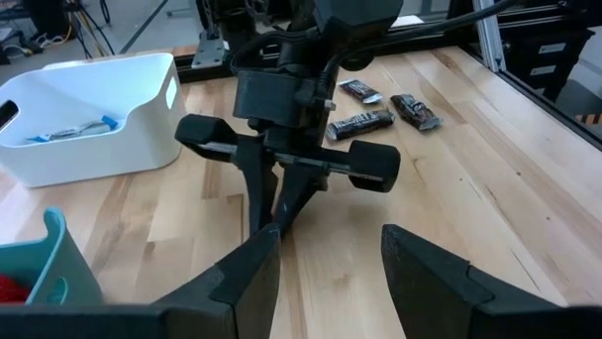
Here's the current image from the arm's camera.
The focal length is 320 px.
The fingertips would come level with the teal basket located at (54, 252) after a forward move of 6 cm.
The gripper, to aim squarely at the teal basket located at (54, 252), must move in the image down.
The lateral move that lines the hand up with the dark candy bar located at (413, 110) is 12 cm right.
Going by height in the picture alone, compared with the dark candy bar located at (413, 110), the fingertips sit lower.
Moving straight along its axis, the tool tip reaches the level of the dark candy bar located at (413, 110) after 29 cm.
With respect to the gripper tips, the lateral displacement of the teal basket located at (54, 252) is 15 cm left.
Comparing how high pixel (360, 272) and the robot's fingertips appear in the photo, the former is lower.
